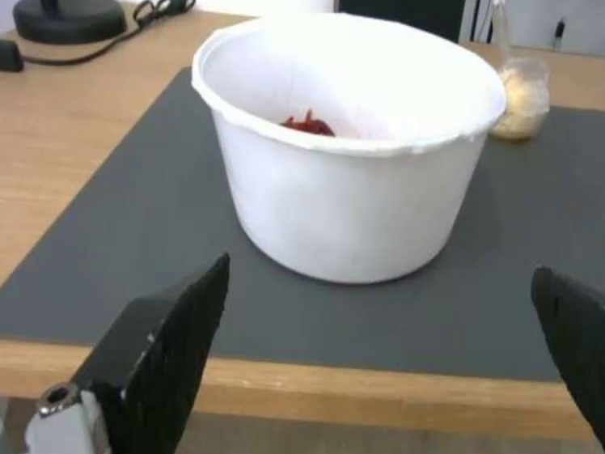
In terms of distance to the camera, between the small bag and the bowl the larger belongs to the small bag.
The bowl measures 19.3 centimeters across.
